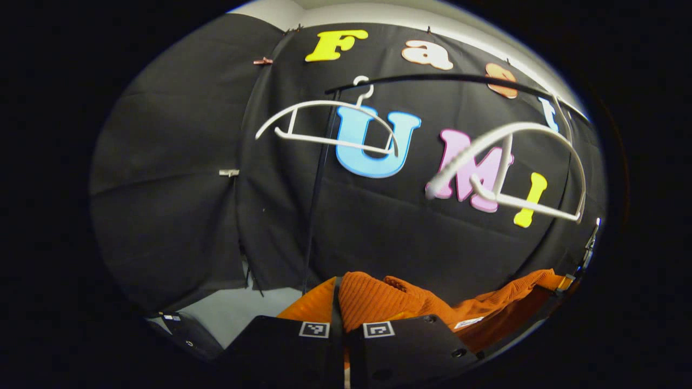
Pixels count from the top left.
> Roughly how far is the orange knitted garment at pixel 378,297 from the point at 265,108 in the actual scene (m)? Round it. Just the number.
0.97
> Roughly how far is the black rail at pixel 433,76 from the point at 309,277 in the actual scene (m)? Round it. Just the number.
1.20
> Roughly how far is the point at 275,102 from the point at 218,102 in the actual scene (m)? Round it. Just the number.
0.30
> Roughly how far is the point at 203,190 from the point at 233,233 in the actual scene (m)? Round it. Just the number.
0.36
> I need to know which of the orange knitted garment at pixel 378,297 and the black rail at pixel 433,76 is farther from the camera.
black rail
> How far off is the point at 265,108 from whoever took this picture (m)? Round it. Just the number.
0.72
